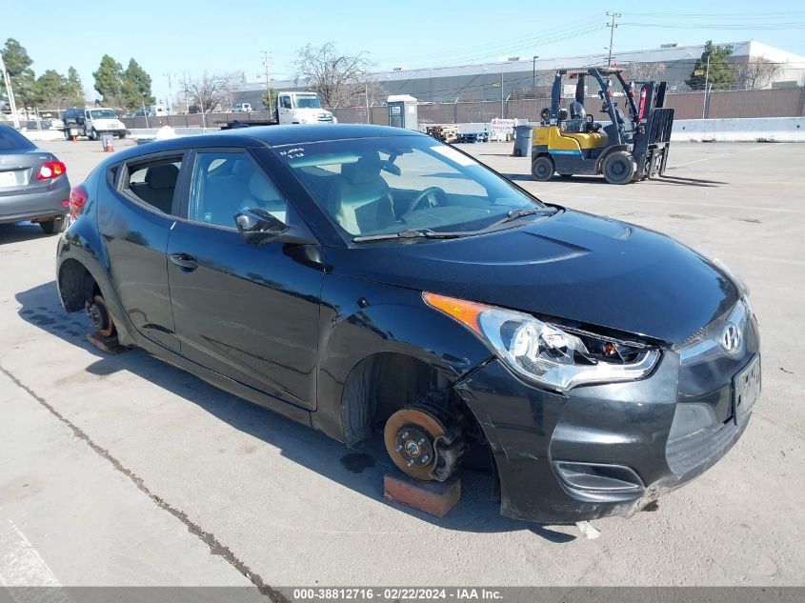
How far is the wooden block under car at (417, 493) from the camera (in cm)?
274.4
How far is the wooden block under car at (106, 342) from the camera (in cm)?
478.1
